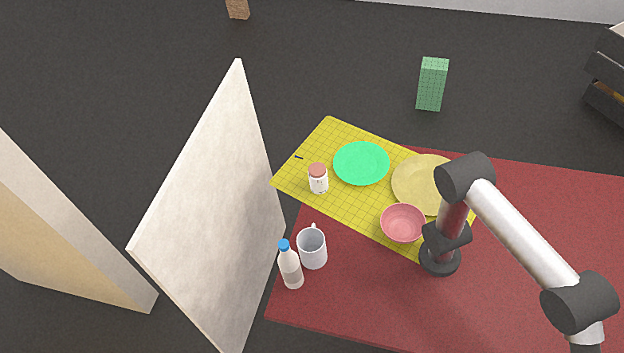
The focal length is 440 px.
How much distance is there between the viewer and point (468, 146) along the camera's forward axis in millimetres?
2625

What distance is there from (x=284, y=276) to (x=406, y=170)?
22.75 inches

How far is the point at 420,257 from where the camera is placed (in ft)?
4.248

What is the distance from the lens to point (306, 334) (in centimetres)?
204.5

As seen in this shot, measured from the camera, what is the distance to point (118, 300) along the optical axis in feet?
6.937

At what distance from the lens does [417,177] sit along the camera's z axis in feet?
4.932

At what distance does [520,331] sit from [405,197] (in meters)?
0.512

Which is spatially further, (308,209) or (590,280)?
(308,209)

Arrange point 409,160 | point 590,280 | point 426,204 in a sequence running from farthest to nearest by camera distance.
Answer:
1. point 409,160
2. point 426,204
3. point 590,280

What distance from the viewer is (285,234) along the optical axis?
2374 mm

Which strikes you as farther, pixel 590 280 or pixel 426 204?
pixel 426 204

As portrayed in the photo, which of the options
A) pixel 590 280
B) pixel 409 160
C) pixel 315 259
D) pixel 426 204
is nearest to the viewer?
pixel 590 280

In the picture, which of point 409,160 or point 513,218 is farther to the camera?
point 409,160

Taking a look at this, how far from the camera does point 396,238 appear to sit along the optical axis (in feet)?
4.490

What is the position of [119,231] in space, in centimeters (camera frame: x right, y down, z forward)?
(-108.6, 31.0, 248.6)

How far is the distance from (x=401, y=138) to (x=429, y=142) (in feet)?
0.561

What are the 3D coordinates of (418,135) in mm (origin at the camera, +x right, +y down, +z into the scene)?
(668, -259, 2713)

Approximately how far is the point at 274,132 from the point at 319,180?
1.458 meters

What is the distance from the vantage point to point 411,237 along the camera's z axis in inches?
53.80

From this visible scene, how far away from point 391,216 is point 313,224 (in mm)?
265

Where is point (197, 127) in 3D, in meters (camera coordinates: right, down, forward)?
(-0.344, -0.146, 1.316)

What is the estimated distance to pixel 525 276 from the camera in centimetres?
126.3

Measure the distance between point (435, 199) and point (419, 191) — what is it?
0.193 feet
